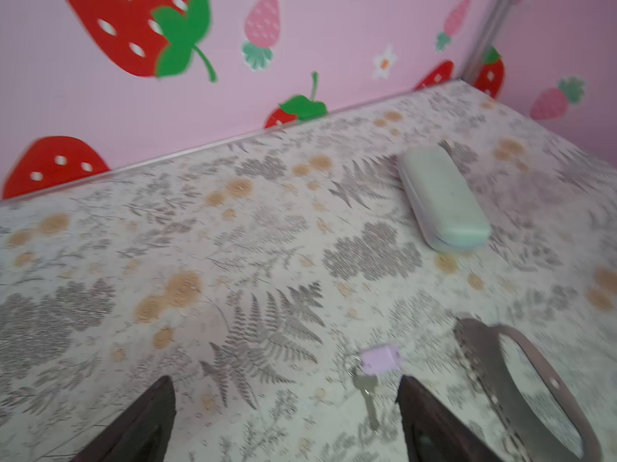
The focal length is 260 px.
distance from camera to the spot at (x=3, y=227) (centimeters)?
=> It's roughly 32.5 cm from the lens.
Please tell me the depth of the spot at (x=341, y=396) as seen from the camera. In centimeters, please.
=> The camera is 24.8 cm from the spot at (x=341, y=396).
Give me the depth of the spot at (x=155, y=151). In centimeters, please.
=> Approximately 44.8 cm.
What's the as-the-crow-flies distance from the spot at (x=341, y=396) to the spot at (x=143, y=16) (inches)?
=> The distance is about 19.3 in.
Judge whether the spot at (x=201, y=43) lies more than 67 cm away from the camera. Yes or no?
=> no
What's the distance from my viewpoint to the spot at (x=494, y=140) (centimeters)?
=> Maybe 53.3 cm.
